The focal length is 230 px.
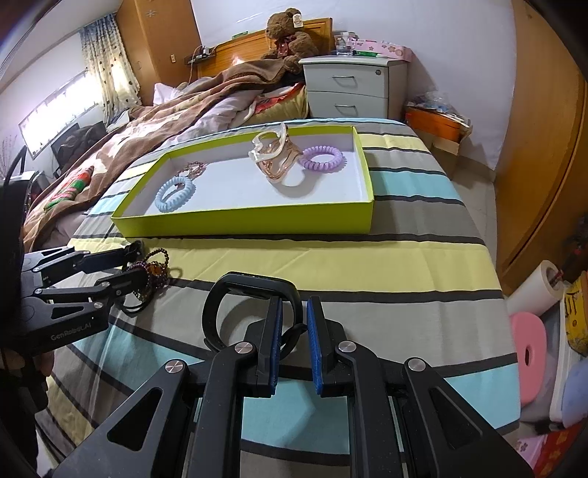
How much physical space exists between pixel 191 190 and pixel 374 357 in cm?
26.2

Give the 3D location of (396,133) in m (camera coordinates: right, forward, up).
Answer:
(0.158, 0.288, 0.173)

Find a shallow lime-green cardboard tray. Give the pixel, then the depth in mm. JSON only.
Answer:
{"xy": [242, 222], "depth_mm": 179}

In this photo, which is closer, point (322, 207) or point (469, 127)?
point (322, 207)

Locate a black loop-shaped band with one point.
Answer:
(250,283)

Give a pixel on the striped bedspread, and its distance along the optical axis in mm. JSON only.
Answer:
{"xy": [386, 265], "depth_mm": 153}

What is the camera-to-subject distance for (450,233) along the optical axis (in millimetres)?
160

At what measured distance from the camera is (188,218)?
0.180 meters

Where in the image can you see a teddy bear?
[287, 35]

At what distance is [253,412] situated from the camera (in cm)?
10.4

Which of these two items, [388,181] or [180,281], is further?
[388,181]

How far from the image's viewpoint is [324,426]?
94mm

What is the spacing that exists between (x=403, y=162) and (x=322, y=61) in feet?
2.726

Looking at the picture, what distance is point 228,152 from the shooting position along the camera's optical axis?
0.285 m

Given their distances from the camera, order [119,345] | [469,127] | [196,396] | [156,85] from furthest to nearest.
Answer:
1. [156,85]
2. [469,127]
3. [119,345]
4. [196,396]

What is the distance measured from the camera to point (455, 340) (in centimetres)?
10.8

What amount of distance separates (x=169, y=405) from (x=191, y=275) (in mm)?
139

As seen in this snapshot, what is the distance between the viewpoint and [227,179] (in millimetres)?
254

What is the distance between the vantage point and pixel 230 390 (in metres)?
0.055

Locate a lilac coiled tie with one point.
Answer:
(323, 158)

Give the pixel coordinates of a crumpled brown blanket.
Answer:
(154, 121)

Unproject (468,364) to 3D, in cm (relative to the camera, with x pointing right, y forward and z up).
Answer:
(11.1, 9.5, -7.4)
